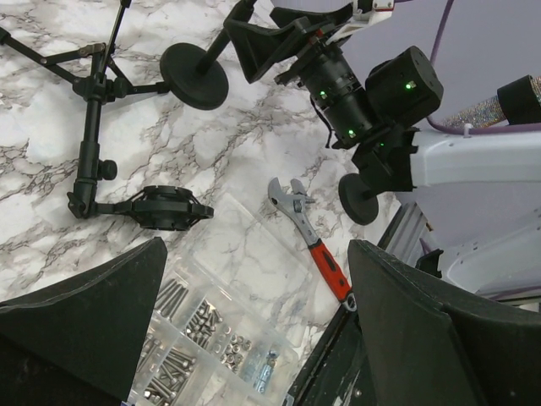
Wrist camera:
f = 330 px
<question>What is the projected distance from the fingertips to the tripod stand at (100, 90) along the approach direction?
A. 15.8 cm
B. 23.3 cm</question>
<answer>B</answer>
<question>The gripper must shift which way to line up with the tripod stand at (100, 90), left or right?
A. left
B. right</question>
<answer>A</answer>
